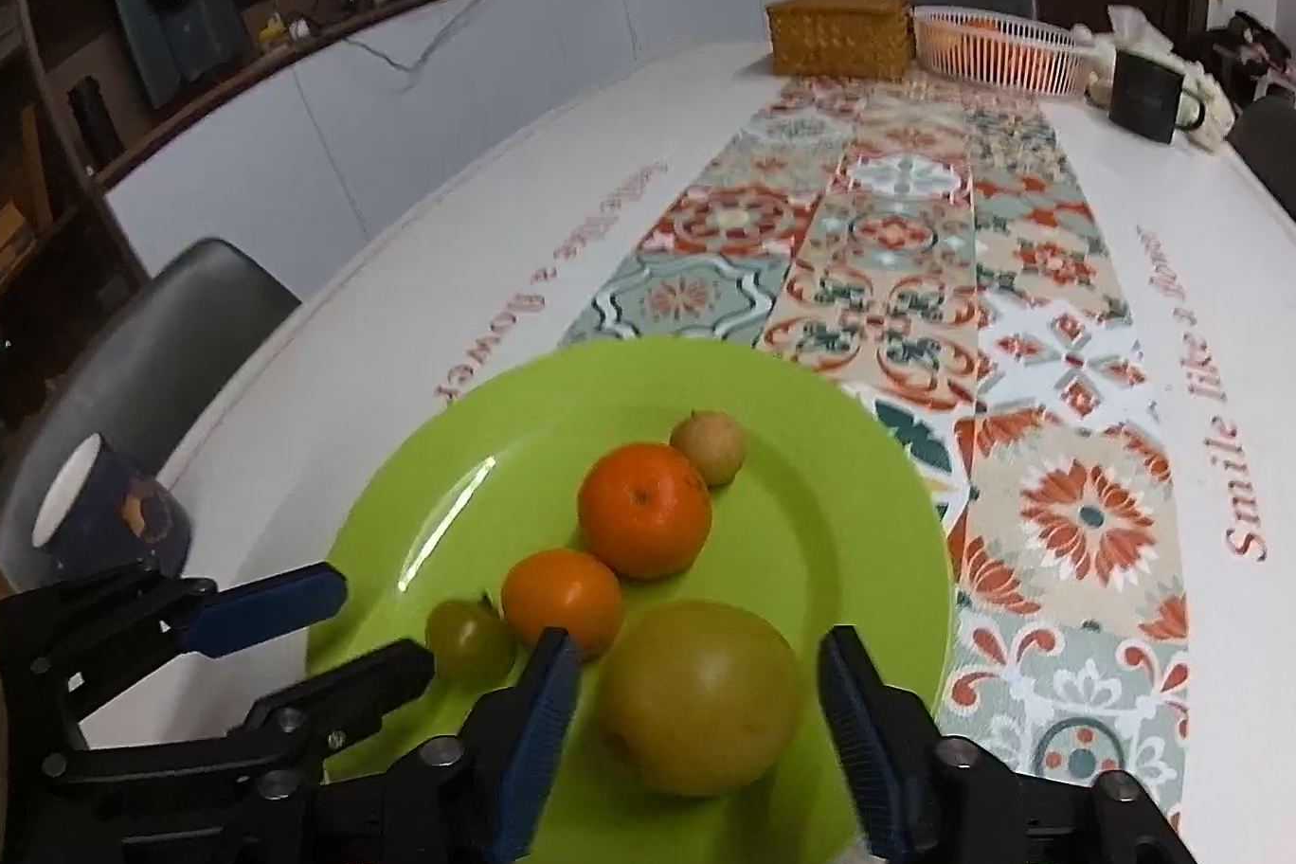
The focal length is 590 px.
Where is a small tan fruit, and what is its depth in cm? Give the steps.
Location: (710, 447)
Opposite edges: (689, 416), (738, 471)
Apparent size = √((738 - 689)² + (471 - 416)²) = 74 px
Actual size ≈ 2.4 cm
Depth = focal length · actual size / apparent size = 590 · 2.4 / 74 = 19.1 cm
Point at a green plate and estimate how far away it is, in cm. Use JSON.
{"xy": [861, 513], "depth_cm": 17.7}
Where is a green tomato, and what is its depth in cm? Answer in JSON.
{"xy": [468, 639], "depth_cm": 15.9}
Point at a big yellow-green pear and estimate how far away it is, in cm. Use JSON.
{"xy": [700, 698], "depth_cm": 11.8}
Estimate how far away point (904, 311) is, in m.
0.26
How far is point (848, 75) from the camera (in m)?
0.54
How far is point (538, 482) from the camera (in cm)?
21.9
